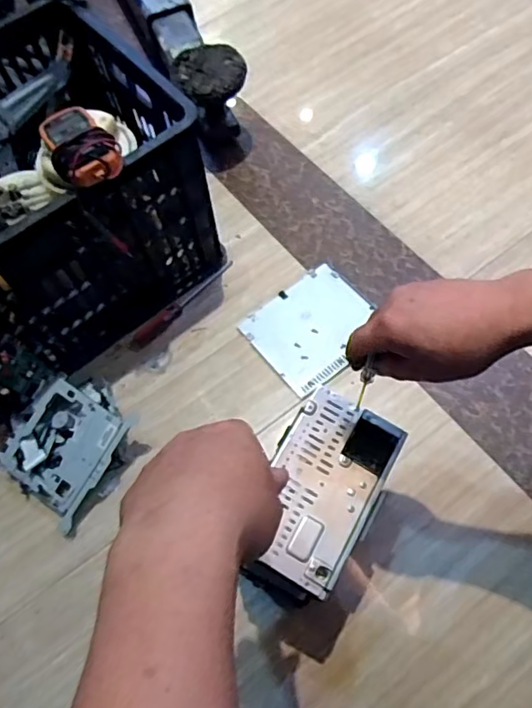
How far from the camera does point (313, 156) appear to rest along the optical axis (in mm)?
960

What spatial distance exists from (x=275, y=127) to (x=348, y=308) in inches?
16.29

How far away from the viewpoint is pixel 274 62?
1.08 meters

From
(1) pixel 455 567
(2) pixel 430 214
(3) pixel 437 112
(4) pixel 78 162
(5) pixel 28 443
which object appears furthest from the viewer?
(3) pixel 437 112

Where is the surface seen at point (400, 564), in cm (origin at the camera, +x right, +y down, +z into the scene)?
(16.4, 25.7, 65.4)

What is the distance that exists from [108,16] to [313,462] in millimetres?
1168

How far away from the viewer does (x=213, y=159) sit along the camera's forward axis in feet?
3.23

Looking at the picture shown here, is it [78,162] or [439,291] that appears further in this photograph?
[78,162]

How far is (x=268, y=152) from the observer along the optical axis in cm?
98.0

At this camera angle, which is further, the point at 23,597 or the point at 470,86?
the point at 470,86

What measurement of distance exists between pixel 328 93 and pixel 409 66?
0.586 ft

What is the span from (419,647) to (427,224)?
613 millimetres

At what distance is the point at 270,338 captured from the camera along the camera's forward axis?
2.646 ft

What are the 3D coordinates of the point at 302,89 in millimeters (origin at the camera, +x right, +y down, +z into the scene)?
(70, -512, 1044)

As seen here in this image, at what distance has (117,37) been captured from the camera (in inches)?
46.83

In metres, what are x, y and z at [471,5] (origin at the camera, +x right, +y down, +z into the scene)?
(0.423, -0.717, 1.111)

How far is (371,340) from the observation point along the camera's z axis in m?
0.40

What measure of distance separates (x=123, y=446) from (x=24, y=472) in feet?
0.43

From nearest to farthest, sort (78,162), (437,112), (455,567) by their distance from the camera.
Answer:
1. (78,162)
2. (455,567)
3. (437,112)

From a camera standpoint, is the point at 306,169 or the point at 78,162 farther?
the point at 306,169

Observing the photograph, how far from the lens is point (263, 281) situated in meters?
0.85

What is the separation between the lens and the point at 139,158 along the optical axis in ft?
1.99

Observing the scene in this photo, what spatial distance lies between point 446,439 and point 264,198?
0.50 m
